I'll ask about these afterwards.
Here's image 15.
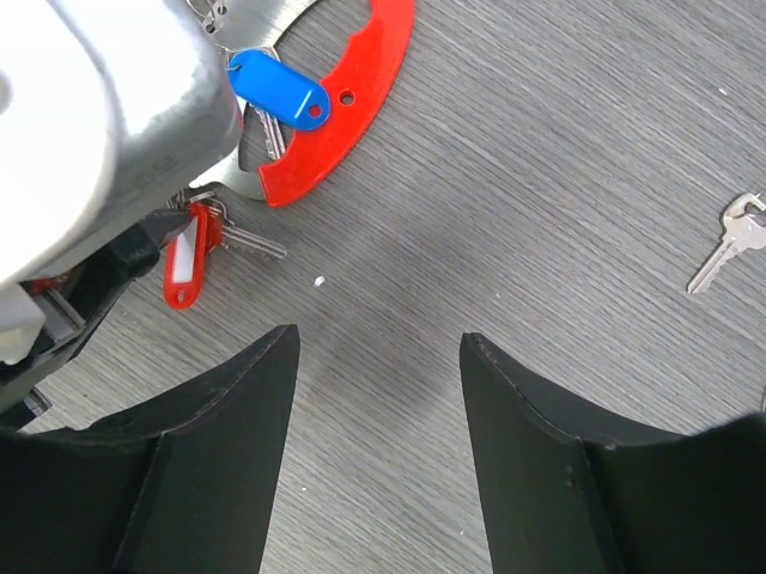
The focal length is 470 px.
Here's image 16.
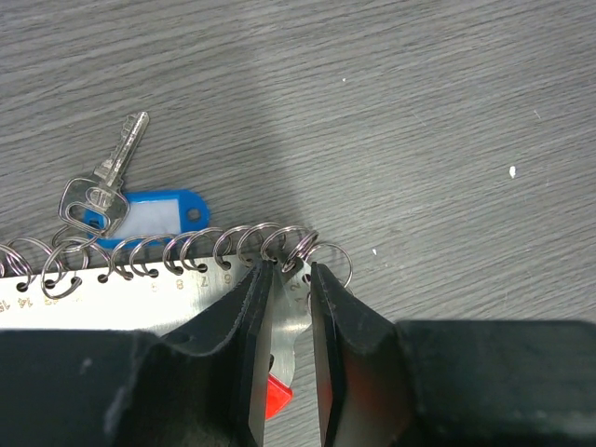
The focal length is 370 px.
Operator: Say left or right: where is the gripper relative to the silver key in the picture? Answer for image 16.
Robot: right
